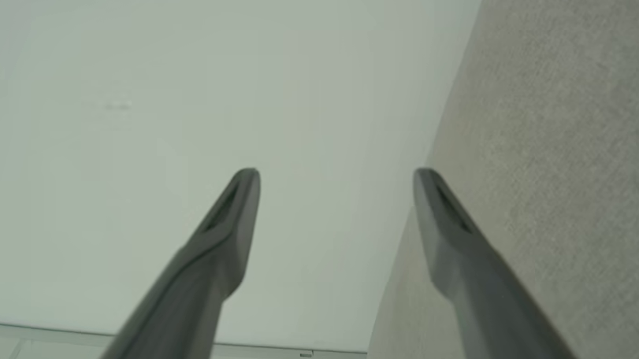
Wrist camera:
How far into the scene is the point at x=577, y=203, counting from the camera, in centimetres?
approximately 19.5 centimetres

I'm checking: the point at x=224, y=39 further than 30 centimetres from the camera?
yes

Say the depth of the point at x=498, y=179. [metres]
approximately 0.278 metres

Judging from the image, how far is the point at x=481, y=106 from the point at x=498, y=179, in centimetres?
approximately 7.6 centimetres

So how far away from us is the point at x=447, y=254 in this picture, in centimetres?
approximately 8.1 centimetres

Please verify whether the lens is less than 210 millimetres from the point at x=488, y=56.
no

